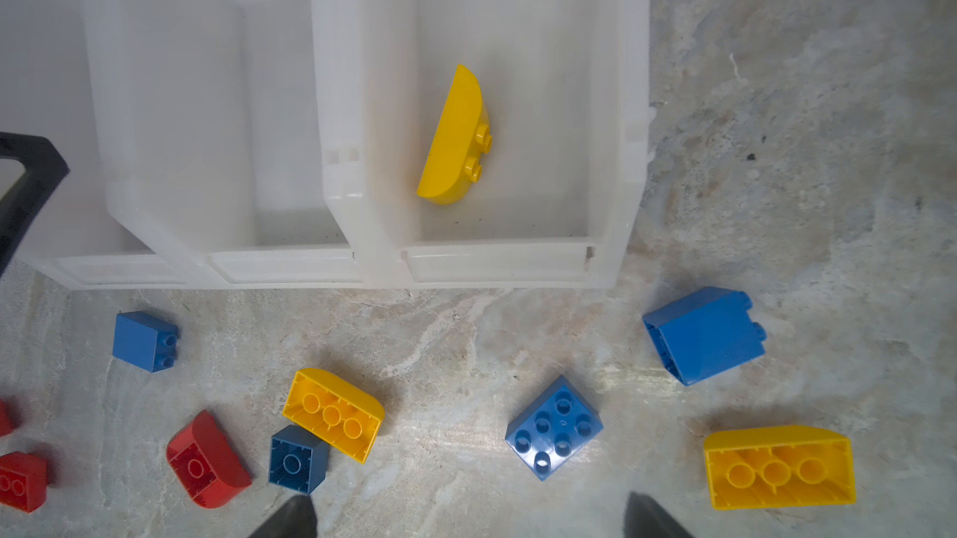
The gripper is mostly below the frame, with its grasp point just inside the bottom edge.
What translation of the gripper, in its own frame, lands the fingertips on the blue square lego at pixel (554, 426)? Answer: The hand-frame displacement from the fingertips to the blue square lego at pixel (554, 426) is 4.3 cm to the right, 6.4 cm down and 9.8 cm forward.
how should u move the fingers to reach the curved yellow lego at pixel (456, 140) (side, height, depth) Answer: 1.3 cm to the left, 7.6 cm up and 14.2 cm forward to reach the curved yellow lego at pixel (456, 140).
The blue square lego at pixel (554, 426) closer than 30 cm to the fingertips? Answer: yes
